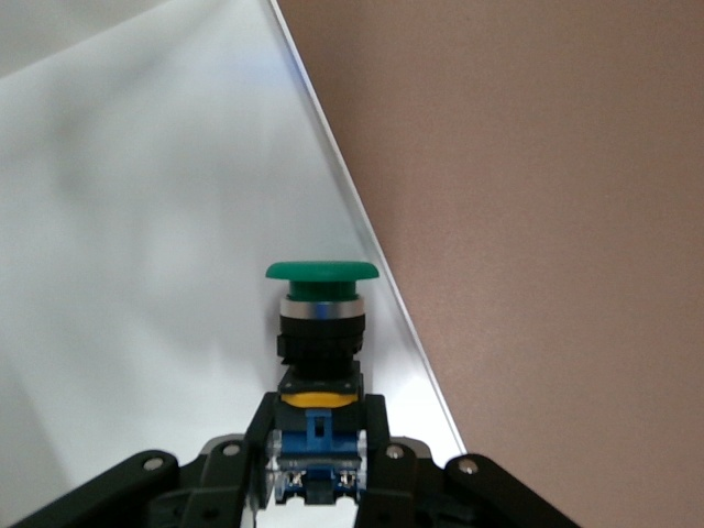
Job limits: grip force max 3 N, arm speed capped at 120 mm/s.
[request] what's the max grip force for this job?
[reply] 3 N
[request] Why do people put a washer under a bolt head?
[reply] It spreads the clamping load and protects the surface underneath.
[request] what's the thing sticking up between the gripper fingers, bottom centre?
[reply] A push button switch
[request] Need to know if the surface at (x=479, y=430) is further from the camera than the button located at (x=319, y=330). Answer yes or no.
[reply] yes
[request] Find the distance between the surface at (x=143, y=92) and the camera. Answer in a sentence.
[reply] I'd estimate 6.8 inches.
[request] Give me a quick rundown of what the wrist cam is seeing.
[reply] A green mushroom-head push button with a metal collar and a black, yellow and blue body sits at the gripper, near the bottom middle. Behind it is a glossy white surface with a slanted edge. The right side is a plain brownish surface.
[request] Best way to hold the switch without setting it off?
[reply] Grip the body, keep off the cap
